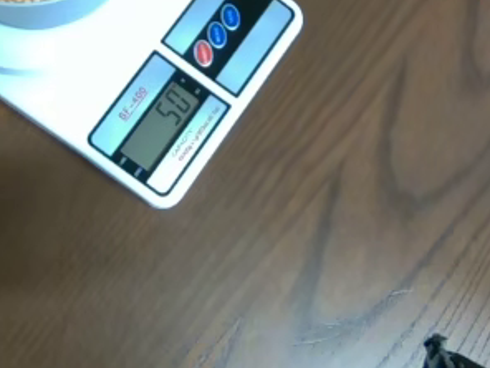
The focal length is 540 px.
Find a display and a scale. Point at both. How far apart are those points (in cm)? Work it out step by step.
Display: at (164, 121), depth ≈ 30.6 cm
Scale: at (138, 80), depth ≈ 30.7 cm
Gap in the image plane ≈ 2.8 cm
Depth gap = 30.7 - 30.6 = 0.1 cm
Straight-line distance = √(gap in the image plane² + depth gap²) = √(2.8² + 0.1²) = 2.8 cm
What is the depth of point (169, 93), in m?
0.309
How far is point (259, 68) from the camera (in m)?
0.318
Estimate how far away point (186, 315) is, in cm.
30.2
